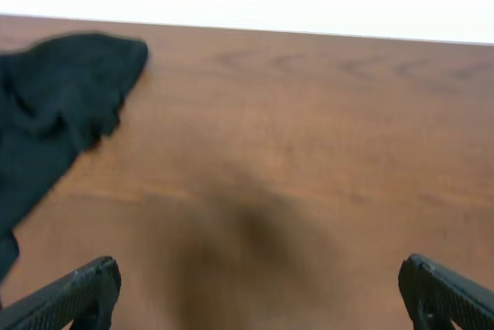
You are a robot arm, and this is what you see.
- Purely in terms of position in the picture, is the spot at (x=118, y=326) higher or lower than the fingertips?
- Lower
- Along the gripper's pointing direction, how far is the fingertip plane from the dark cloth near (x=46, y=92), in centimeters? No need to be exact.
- Approx. 28 centimeters
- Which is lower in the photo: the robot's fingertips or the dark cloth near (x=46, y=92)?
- The robot's fingertips
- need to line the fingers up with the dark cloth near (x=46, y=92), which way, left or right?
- Left
